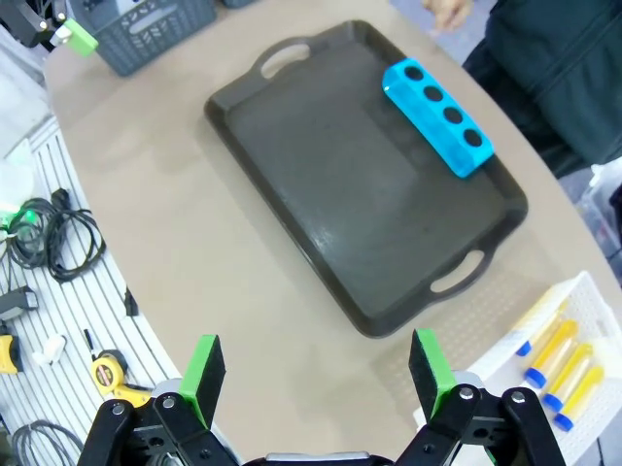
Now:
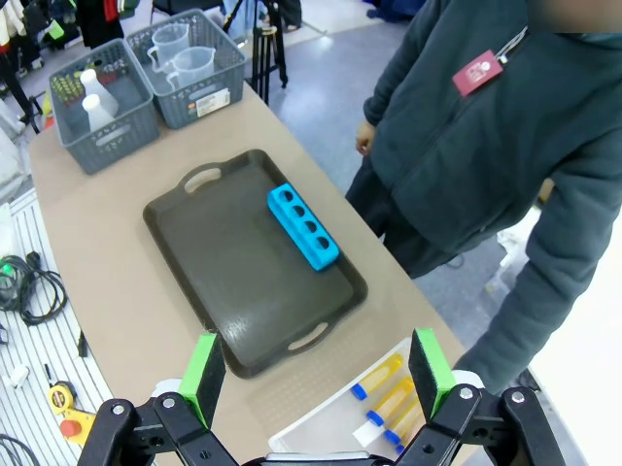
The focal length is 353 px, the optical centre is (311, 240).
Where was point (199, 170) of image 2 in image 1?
[280, 47]
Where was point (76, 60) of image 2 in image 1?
out of view
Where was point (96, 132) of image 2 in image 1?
[129, 14]
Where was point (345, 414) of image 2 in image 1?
[502, 372]
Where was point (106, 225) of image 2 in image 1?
[151, 135]
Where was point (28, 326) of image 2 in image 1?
[60, 283]
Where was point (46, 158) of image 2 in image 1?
[66, 71]
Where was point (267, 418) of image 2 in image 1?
[402, 390]
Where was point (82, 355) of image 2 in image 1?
[131, 314]
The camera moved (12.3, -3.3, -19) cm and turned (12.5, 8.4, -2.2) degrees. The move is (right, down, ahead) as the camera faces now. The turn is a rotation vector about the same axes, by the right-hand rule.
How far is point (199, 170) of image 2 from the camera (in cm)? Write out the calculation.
Match in image 1: (280, 47)
Lens distortion: too large to triangulate
Depth by eye ≈ 68.6 cm
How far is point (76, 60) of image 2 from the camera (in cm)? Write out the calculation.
Match in image 1: out of view, so can't triangulate
Depth by eye ≈ 67.2 cm
